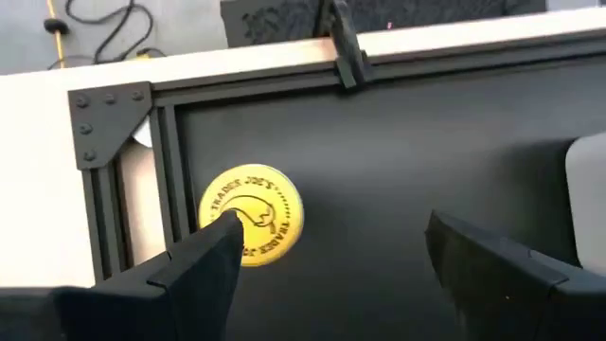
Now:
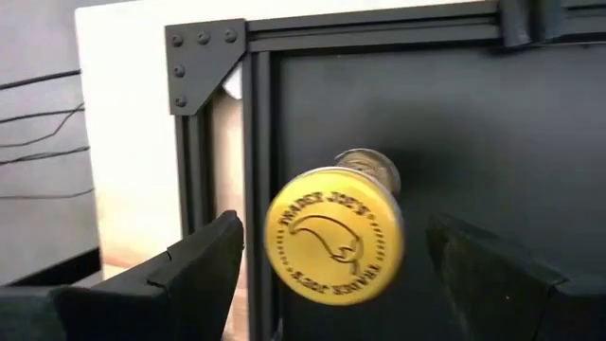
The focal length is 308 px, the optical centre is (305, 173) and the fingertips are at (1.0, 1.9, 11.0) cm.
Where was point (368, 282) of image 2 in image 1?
[283, 237]
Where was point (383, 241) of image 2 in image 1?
[287, 203]
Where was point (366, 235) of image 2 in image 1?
[276, 201]
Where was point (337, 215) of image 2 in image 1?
[252, 192]
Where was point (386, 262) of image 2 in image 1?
[292, 219]
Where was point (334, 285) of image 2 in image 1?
[260, 246]
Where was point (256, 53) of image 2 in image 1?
[161, 107]
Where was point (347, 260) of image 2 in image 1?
[265, 223]
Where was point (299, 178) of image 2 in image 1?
[220, 175]
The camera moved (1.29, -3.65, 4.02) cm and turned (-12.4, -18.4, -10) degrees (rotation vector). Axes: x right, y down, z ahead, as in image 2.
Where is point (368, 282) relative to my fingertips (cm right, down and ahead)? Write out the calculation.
Same point in image 1: (283, 237)
Lens distortion: small
Corrected for the turn = (283, 237) rotated by (12.4, 18.4, 10) degrees = (378, 174)
Disparity in y = 174 - 282 = -108 px
Pixels from centre = 174 - 173 = 1 px
Depth = (focal length * move down - pixels from centre * move ahead) / disparity = (308 * (-3.65) - 1 * 4.02) / (-108) = (-1124.2 - 4.02) / (-108) = -1128.22 / (-108) = 10.4 cm
Right of the camera = (x - centre x) * depth / focal length = (368 - 305) * 10.4 / 308 = 2.1 cm
Down from the camera = (y - centre y) * depth / focal length = (282 - 173) * 10.4 / 308 = 3.7 cm
Offset = (right, down, depth) - fingertips = (2.1, 3.7, 10.4) - (1.0, 1.9, 11.0) = (1.1, 1.8, -0.6) cm
Between the fingers? maybe
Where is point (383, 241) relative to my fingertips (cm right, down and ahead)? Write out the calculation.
Same point in image 1: (287, 203)
Lens distortion: small
Corrected for the turn = (287, 203) rotated by (12.4, 18.4, 10) degrees = (389, 141)
Disparity in y = 141 - 241 = -100 px
Pixels from centre = 141 - 173 = -32 px
Depth = (focal length * move down - pixels from centre * move ahead) / disparity = (308 * (-3.65) - (-32) * 4.02) / (-100) = (-1124.2 - (-128.64)) / (-100) = -995.56 / (-100) = 10.0 cm
Right of the camera = (x - centre x) * depth / focal length = (383 - 305) * 10.0 / 308 = 2.5 cm
Down from the camera = (y - centre y) * depth / focal length = (241 - 173) * 10.0 / 308 = 2.2 cm
Offset = (right, down, depth) - fingertips = (2.5, 2.2, 10.0) - (1.0, 1.9, 11.0) = (1.5, 0.3, -1.0) cm
Between the fingers? yes
